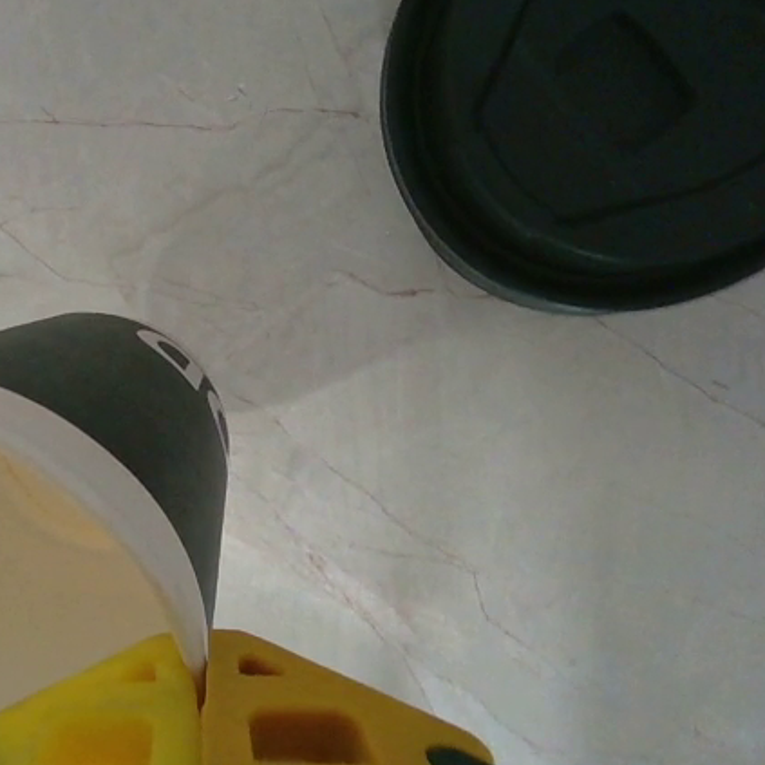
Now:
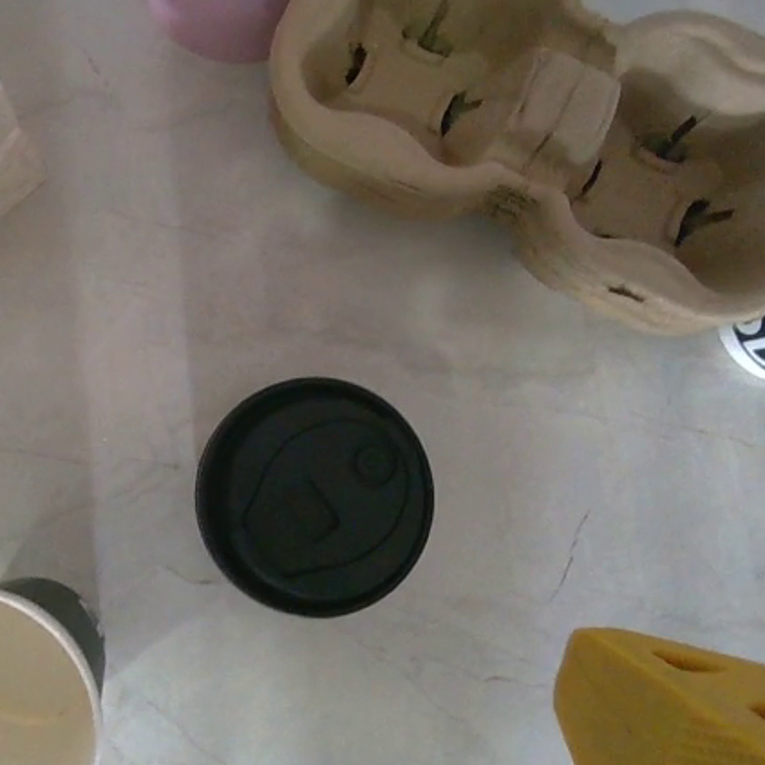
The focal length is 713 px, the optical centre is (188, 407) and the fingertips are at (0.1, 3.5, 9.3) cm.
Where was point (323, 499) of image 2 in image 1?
[655, 50]
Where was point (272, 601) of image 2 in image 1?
[533, 281]
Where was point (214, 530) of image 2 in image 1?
[413, 143]
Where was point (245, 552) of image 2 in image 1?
[478, 180]
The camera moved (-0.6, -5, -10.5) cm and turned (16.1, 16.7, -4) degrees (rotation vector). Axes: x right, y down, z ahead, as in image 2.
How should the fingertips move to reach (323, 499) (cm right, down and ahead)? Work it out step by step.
In image 1: (655, 50)
Lens distortion: small
Corrected for the turn = (655, 50) rotated by (-16.1, -16.7, 4) degrees = (387, 323)
Parallax in y = 323 − 499 = -176 px
Pixels from centre = 323 − 407 = -84 px
Depth = (focal length × move down − pixels from centre × move ahead) ÷ parallax = (713 × (-5) − (-84) × (-10.5)) ÷ (-176) = (-3565 − 882) ÷ (-176) = -4447 ÷ (-176) = 25.3 cm
Right of the camera = (x − centre x) × depth ÷ focal length = (323 − 188) × 25.3 ÷ 713 = 4.8 cm
Down from the camera = (y − centre y) × depth ÷ focal length = (499 − 407) × 25.3 ÷ 713 = 3.3 cm
From the fingertips = (right, down, depth) − fingertips = (4.8, 3.3, 25.3) − (0.1, 3.5, 9.3) = (4.7, -0.2, 16.0) cm
Would closing now pinch that exact spot? no
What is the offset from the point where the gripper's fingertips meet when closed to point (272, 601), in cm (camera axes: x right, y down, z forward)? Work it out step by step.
In image 1: (533, 281)
Lens distortion: small
Corrected for the turn = (533, 281) rotated by (-16.1, -16.7, 4) degrees = (301, 502)
Parallax in y = 502 − 601 = -99 px
Pixels from centre = 502 − 407 = 95 px
Depth = (focal length × move down − pixels from centre × move ahead) ÷ parallax = (713 × (-5) − 95 × (-10.5)) ÷ (-99) = (-3565 − (-997.5)) ÷ (-99) = -2567.5 ÷ (-99) = 25.9 cm
Right of the camera = (x − centre x) × depth ÷ focal length = (272 − 188) × 25.9 ÷ 713 = 3.1 cm
Down from the camera = (y − centre y) × depth ÷ focal length = (601 − 407) × 25.9 ÷ 713 = 7.0 cm
From the fingertips = (right, down, depth) − fingertips = (3.1, 7.0, 25.9) − (0.1, 3.5, 9.3) = (3.0, 3.5, 16.6) cm
Would closing now pinch that exact spot? no
